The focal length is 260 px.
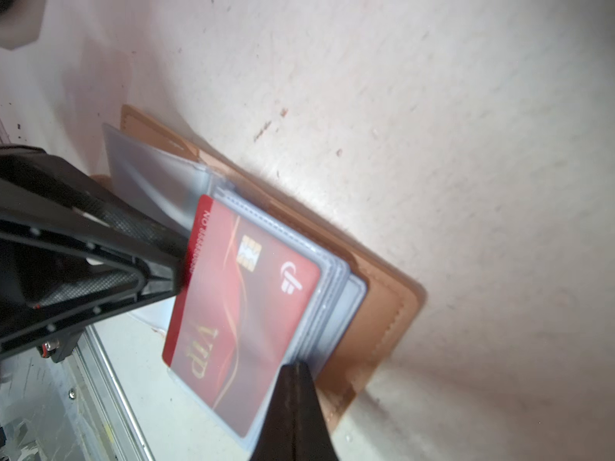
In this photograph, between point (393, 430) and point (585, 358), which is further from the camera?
point (393, 430)

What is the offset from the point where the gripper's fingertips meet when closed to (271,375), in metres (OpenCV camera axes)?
(-0.008, 0.000, 0.002)

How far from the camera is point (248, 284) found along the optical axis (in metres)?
0.094

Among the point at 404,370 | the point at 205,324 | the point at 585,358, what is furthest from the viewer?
the point at 205,324

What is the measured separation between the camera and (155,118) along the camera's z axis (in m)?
0.124

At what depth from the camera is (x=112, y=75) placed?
13.7cm

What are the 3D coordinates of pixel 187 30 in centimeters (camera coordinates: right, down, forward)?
(-5.0, -7.8, 10.5)

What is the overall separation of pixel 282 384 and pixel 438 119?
0.084 meters

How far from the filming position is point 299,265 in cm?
8.5

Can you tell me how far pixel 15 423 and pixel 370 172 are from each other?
25.10 inches

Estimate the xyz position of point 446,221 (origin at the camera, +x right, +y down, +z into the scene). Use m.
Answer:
(0.038, -0.002, 0.072)

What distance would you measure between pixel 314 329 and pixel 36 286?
115mm

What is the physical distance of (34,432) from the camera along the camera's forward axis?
329 mm

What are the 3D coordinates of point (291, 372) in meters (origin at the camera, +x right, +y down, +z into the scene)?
(-0.006, 0.044, 0.086)

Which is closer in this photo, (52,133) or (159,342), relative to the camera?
(159,342)

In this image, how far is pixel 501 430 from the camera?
75 mm

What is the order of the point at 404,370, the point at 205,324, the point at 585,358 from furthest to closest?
the point at 205,324 → the point at 404,370 → the point at 585,358

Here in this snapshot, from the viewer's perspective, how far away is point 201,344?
109 millimetres

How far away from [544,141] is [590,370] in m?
0.051

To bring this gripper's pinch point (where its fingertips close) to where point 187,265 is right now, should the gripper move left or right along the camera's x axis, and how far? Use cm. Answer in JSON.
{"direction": "left", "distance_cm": 4.5}

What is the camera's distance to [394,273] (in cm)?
8.2

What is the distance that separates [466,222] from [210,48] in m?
0.108

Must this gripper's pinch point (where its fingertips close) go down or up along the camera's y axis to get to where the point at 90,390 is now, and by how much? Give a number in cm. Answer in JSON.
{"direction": "down", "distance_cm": 8.1}

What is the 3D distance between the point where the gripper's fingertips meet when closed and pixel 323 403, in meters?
0.017

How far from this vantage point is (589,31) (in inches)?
2.18

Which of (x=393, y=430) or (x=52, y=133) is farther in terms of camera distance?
(x=52, y=133)

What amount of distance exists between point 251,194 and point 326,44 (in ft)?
0.177
